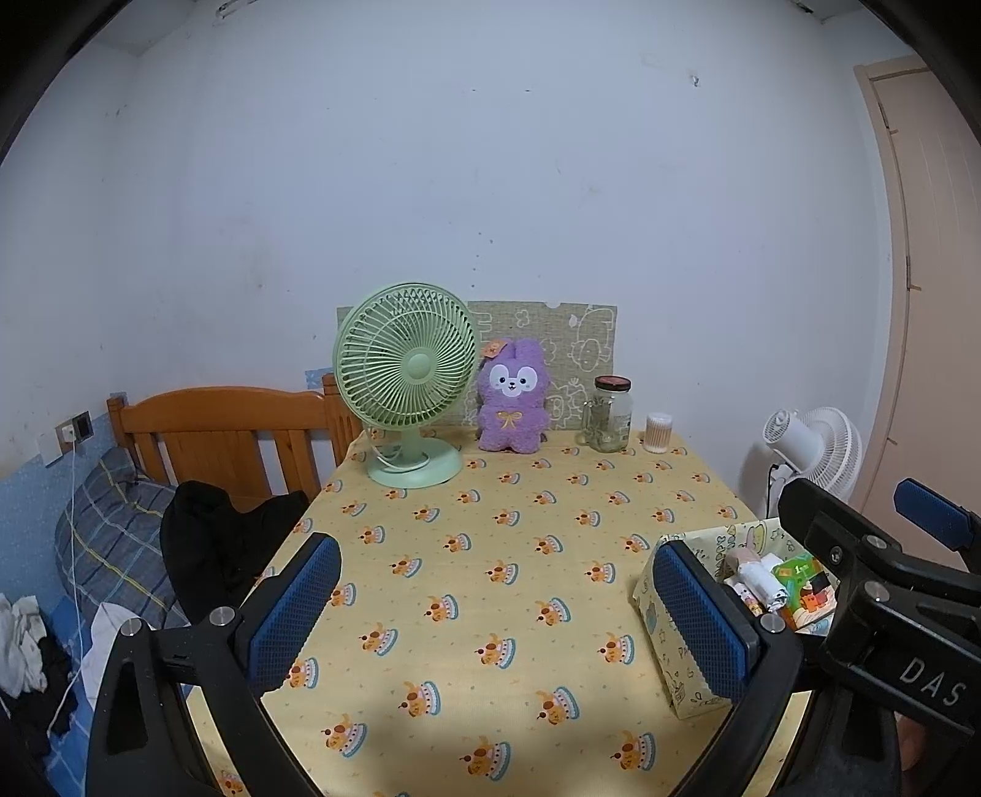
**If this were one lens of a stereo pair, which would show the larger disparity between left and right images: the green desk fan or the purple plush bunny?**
the green desk fan

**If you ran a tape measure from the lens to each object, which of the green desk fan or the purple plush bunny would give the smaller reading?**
the green desk fan

